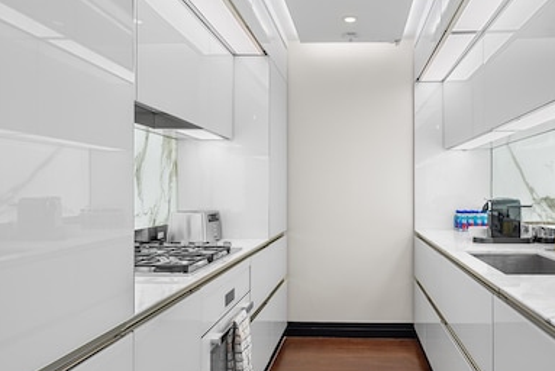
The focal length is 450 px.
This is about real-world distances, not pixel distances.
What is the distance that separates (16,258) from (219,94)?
2.03 metres

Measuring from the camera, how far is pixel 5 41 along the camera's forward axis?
86 centimetres

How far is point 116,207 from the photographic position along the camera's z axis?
47.6 inches

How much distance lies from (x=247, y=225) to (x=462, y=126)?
1.63 metres

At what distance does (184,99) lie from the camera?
221cm

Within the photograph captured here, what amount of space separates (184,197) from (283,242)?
97 centimetres

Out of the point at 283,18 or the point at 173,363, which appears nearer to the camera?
the point at 173,363

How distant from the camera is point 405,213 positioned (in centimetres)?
380

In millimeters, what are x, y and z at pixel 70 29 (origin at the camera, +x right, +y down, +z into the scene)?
(-425, -327, 1025)

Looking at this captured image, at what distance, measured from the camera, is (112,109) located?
1195 millimetres

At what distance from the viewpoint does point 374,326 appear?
12.6 ft

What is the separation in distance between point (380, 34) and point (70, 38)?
106 inches

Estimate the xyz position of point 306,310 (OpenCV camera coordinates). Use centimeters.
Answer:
(27, 110, 395)

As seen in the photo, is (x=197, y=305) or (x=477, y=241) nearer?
(x=197, y=305)

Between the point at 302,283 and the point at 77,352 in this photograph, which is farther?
the point at 302,283

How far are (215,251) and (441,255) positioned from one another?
1276mm

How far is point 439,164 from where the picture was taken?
3705 mm

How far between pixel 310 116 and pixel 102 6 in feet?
9.50

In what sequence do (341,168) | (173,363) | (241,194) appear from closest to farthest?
(173,363), (241,194), (341,168)

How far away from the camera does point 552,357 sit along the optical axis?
102 centimetres

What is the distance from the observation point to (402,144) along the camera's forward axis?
3.81 meters

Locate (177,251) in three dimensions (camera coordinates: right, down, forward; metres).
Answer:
(-0.48, 0.32, 2.31)

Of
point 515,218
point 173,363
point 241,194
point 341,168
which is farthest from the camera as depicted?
point 341,168
